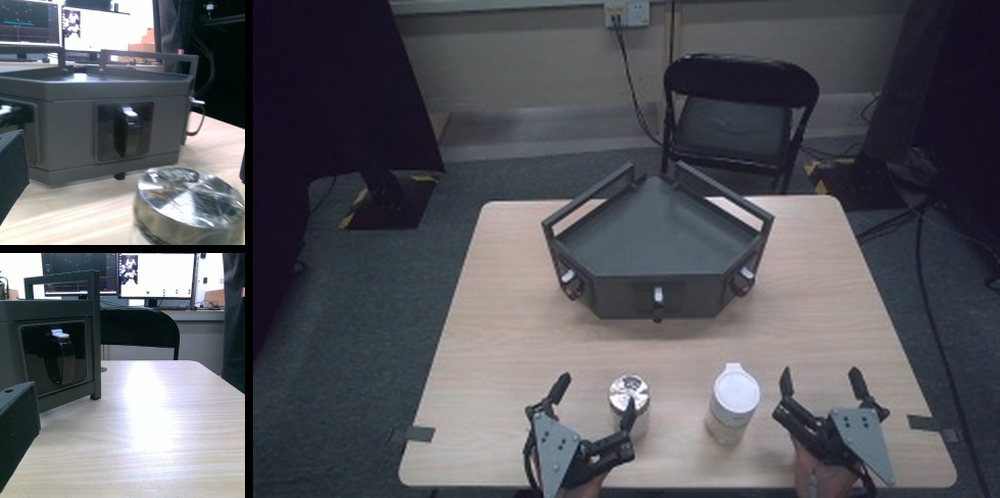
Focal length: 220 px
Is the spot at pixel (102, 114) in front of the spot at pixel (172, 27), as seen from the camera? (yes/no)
yes
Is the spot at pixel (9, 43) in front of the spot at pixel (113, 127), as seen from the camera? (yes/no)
no
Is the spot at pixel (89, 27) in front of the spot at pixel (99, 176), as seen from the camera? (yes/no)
no
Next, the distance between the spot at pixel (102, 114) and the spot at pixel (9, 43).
5.9 ft
